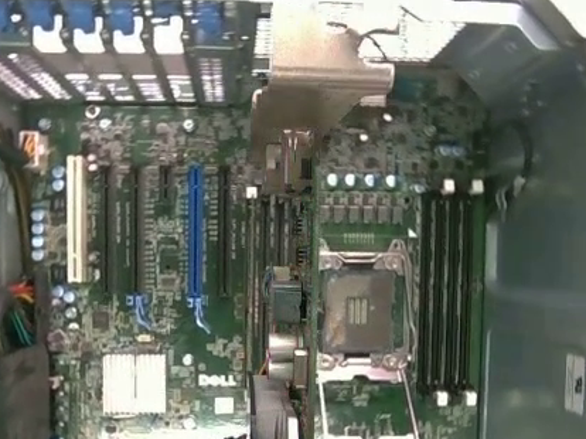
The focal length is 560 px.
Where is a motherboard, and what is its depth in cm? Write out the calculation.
Position in the image: (152, 384)
Edges: (50, 310), (480, 292)
Span in the image = √((480 - 50)² + (310 - 292)²) = 430 px
Physical span ≈ 30.6 cm
Distance from the camera = focal length · physical span / span in the image = 560 · 30.6 / 430 = 39.9 cm
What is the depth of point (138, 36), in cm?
28.1
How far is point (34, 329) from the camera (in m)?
0.372
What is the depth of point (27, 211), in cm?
38.9
